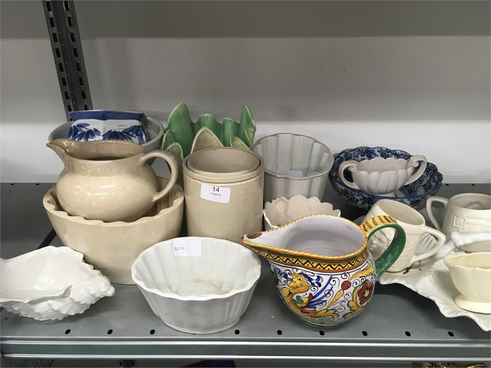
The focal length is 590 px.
Query: Please work out how wide the white ribbed bowl located at (201, 276) is.
Result: 0.195 meters
Query: Give me the width of the majolica jug located at (326, 265), please.
Result: 0.223 meters
Query: For this image, determine the depth of the blue and white china bowl located at (401, 195).
Result: 1.157 meters
Query: Which is the more faraway one, the white ribbed bowl located at (201, 276) or the majolica jug located at (326, 265)?
Result: the white ribbed bowl
